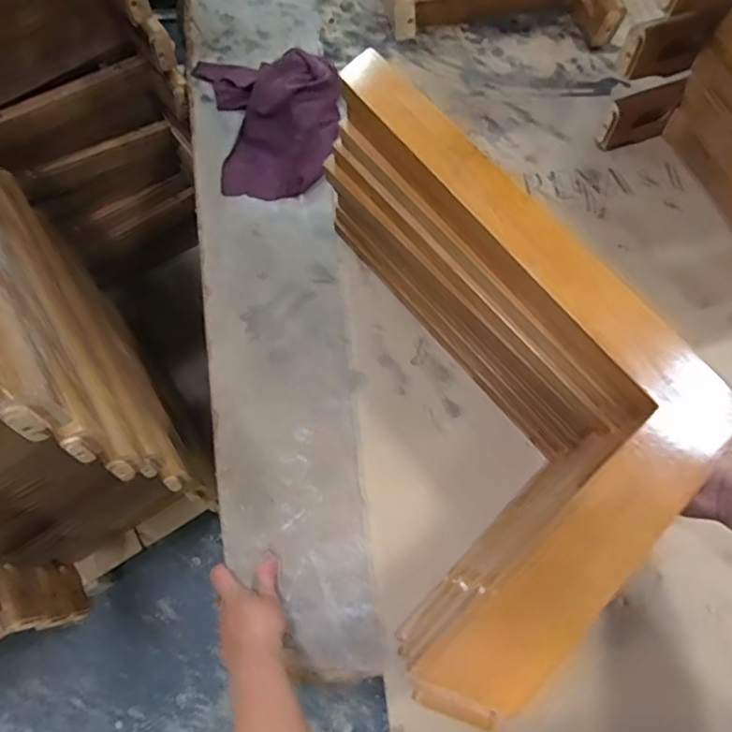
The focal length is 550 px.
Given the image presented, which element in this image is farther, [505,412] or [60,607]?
[60,607]

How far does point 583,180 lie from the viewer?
29.97 inches

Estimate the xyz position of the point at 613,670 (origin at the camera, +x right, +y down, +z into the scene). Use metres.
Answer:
(0.259, 0.318, 0.575)

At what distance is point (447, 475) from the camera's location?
0.624m

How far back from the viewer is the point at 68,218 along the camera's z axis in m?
1.025

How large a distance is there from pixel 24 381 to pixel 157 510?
0.781 meters

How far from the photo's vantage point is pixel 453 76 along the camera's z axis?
825 mm

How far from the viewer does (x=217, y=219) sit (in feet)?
2.452

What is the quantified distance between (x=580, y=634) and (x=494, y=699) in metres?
0.071

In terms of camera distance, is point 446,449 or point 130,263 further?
point 130,263

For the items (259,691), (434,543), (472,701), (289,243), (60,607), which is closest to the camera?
(472,701)

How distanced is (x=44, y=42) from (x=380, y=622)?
91.6 cm

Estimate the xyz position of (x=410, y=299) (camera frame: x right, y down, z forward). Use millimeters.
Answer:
(53, -81, 661)

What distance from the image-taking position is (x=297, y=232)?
74.5 centimetres

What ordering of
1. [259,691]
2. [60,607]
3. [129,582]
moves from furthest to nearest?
1. [129,582]
2. [60,607]
3. [259,691]

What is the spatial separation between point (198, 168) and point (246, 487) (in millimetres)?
450

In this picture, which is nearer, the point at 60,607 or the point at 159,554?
the point at 60,607

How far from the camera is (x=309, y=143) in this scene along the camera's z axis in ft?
2.504

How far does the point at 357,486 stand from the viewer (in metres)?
0.630

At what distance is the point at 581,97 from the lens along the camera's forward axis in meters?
0.808

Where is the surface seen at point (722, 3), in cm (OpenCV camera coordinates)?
(41.0, -41.8, 63.3)

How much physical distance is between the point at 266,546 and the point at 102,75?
778mm

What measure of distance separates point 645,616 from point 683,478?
11.15 inches
